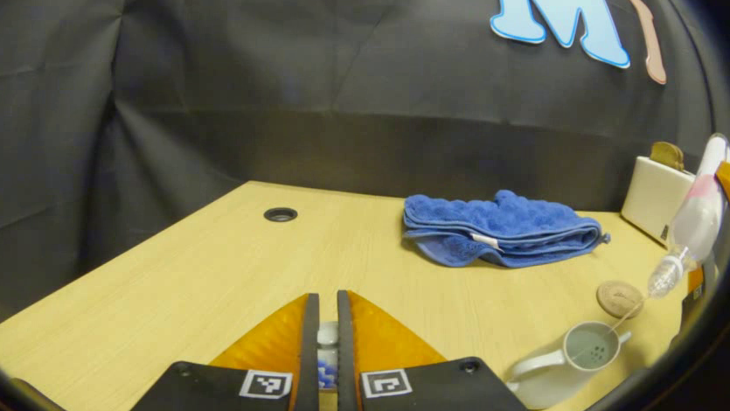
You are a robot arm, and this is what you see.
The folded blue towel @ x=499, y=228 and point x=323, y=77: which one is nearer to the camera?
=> The folded blue towel @ x=499, y=228
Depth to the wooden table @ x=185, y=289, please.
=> About 10.0in
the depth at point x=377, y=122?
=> About 19.3in
